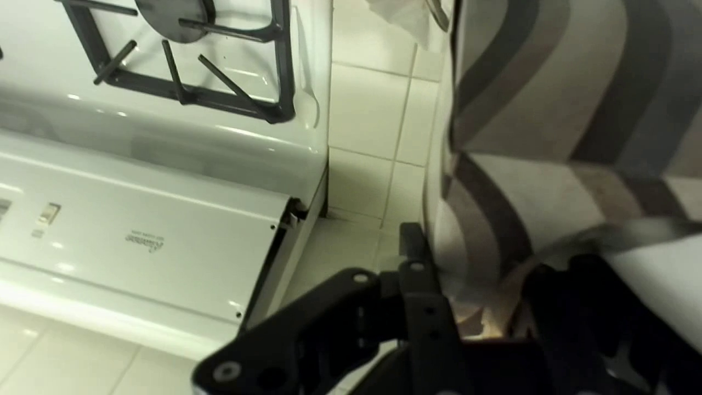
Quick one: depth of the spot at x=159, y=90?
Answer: 50.5 centimeters
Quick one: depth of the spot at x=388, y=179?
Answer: 51.0 centimeters
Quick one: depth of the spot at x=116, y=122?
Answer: 57.1 centimeters
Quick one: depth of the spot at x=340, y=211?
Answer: 57.9 centimeters
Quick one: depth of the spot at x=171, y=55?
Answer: 43.5 centimeters
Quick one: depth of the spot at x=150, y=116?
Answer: 54.5 centimeters
